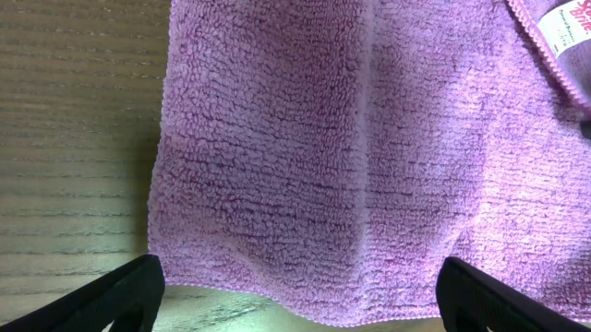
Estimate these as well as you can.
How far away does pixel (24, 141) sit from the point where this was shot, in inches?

4.2 in.

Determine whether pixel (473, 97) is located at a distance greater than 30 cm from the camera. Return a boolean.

False

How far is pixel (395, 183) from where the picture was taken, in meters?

About 0.135 m.

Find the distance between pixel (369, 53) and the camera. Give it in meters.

It's 0.130 m away.

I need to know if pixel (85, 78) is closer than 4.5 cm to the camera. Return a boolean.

False

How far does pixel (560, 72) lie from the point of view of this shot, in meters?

Estimated at 0.151 m.

